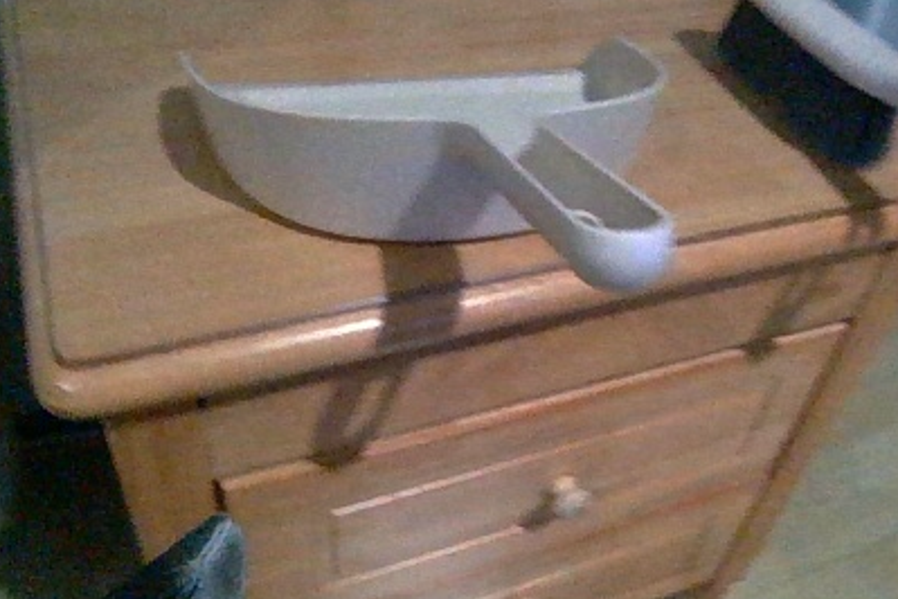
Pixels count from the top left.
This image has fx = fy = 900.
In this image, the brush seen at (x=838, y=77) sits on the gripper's right.
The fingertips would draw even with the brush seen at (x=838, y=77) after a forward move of 16.2 in.
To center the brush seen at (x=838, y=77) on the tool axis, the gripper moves 6.4 in to the right and 1.4 in down.
